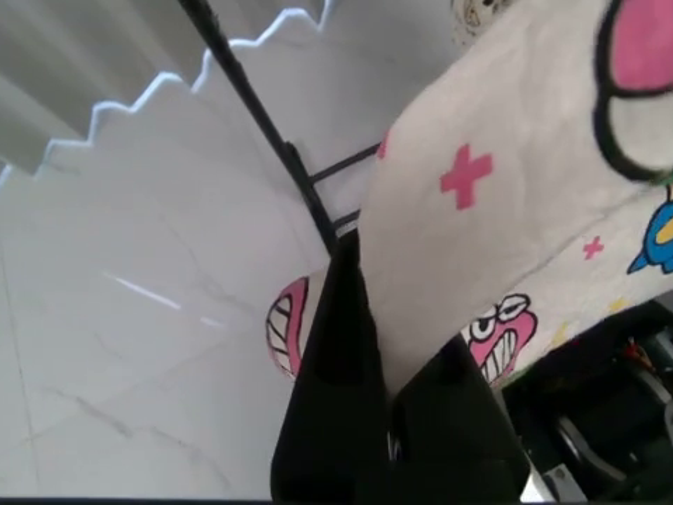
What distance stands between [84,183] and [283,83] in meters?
0.62

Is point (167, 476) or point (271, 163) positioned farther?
point (271, 163)

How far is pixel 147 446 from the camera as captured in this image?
100.2 centimetres

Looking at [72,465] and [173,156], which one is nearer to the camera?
[72,465]

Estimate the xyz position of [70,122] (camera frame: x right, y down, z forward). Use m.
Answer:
(-0.739, -0.362, 1.246)

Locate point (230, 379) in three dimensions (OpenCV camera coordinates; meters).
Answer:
(-0.241, 0.290, 1.033)

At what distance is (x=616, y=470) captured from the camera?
65.7 cm

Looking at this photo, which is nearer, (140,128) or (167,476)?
(167,476)

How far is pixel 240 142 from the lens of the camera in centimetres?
123.0

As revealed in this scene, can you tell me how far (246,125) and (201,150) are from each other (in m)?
0.14

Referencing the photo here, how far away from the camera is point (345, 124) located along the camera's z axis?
1.20 metres

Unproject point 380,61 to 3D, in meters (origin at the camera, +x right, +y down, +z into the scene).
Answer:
(0.122, -0.524, 1.239)

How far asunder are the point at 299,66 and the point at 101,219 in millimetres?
689

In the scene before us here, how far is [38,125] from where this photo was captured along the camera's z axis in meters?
1.22

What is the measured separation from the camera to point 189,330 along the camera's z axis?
3.562 feet

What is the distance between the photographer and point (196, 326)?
3.568ft

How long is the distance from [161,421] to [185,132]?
75.9cm

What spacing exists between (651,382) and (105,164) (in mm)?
1351

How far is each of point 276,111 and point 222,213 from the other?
0.32 metres

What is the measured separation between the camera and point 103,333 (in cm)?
111.3

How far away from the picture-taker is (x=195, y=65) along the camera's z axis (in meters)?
1.30
